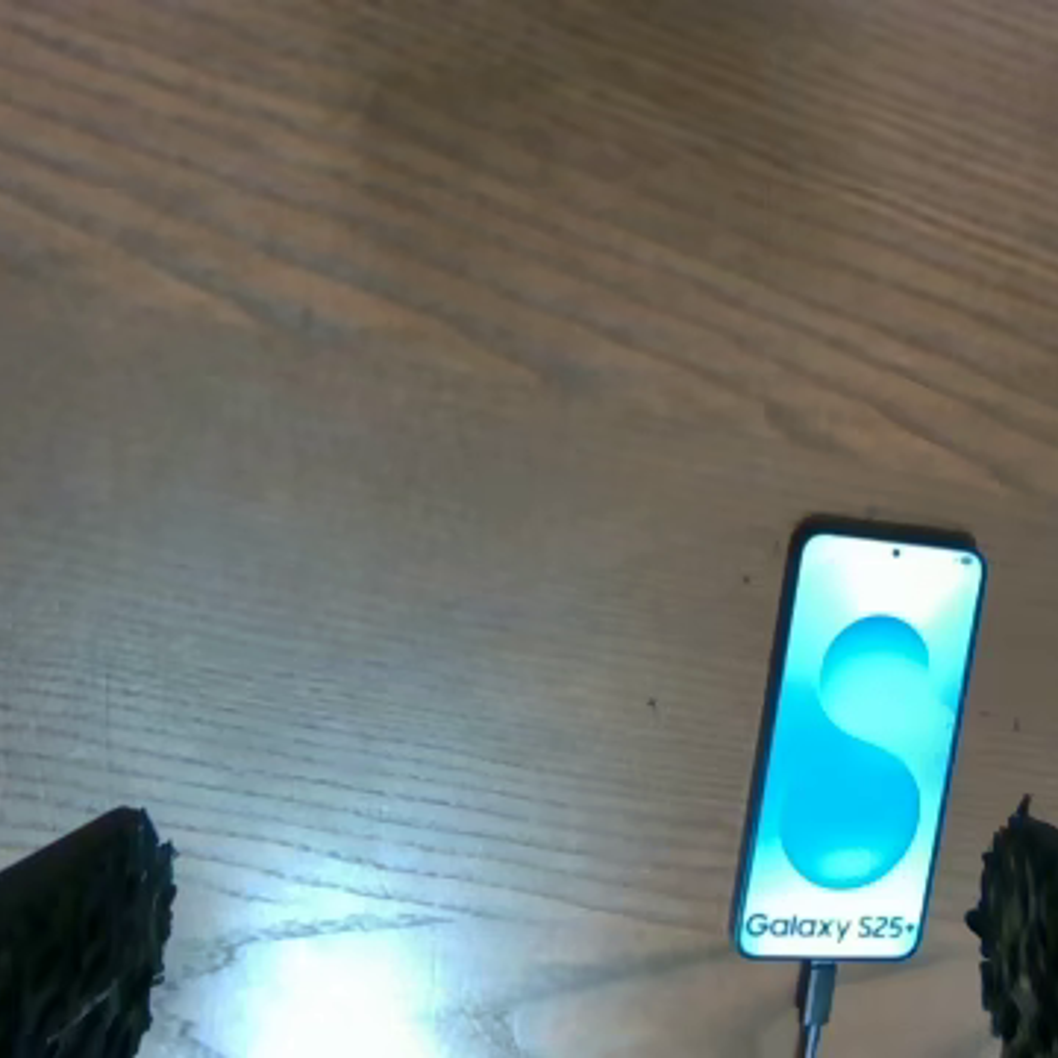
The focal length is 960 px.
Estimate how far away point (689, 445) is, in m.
0.322
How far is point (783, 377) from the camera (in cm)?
32.7
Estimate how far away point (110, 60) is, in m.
0.269
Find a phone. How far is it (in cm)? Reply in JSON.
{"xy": [880, 603], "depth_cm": 33.6}
